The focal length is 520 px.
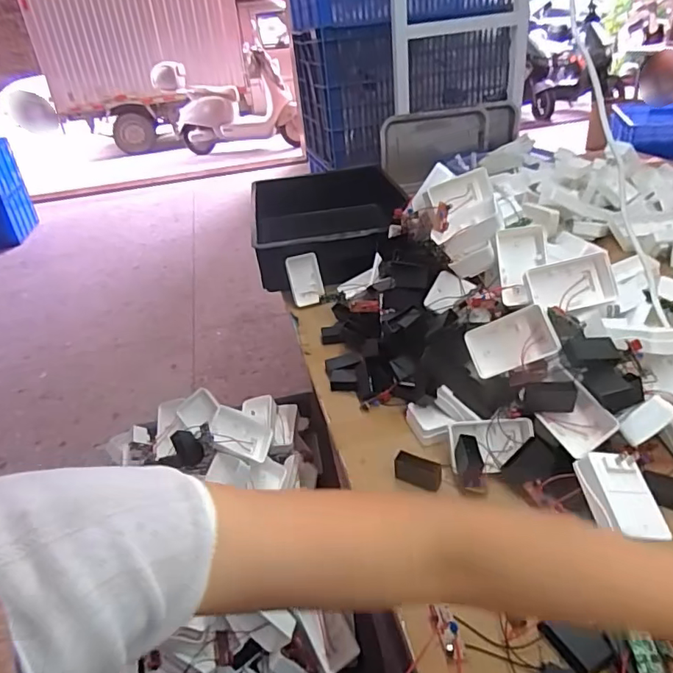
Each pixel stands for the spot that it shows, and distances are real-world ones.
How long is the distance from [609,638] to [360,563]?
0.23 metres

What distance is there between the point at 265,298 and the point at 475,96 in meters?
1.35

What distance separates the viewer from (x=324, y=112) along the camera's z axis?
5.176 feet

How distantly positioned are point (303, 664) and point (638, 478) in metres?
0.45

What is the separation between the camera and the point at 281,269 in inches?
37.16

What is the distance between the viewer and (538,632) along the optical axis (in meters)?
0.42

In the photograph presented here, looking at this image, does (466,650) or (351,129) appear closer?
(466,650)

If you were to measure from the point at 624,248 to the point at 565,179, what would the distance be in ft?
0.62

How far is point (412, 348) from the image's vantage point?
26.04 inches

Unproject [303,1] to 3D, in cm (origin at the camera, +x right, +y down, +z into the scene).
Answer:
(-10.5, -106.4, 160.3)

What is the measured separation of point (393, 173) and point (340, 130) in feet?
0.75

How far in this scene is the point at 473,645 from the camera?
428 mm

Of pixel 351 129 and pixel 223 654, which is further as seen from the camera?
pixel 351 129

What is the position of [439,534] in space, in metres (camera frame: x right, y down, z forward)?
(0.064, 0.122, 0.324)

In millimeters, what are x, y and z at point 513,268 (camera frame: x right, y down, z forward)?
(209, -81, 612)

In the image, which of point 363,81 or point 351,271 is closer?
point 351,271

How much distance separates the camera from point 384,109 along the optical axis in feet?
5.26

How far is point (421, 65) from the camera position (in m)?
1.57

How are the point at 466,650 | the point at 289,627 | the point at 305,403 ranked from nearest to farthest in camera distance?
1. the point at 466,650
2. the point at 289,627
3. the point at 305,403

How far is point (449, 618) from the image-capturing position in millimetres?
442

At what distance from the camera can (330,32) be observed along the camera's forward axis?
1.41 metres

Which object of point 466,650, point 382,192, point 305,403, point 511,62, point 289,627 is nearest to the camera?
point 466,650

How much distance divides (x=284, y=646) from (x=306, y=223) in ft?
3.33
